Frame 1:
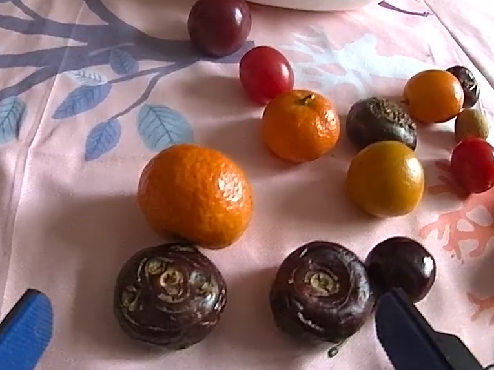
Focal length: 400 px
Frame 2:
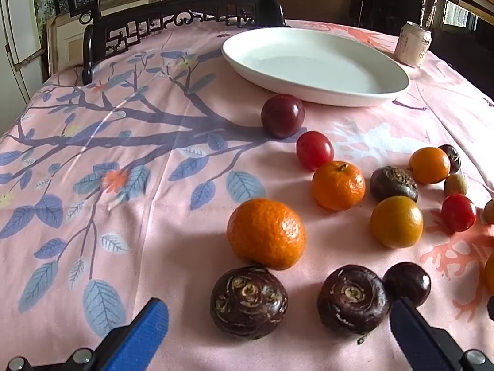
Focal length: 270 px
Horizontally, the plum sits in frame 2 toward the right.
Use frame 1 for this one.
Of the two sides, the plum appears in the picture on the right.
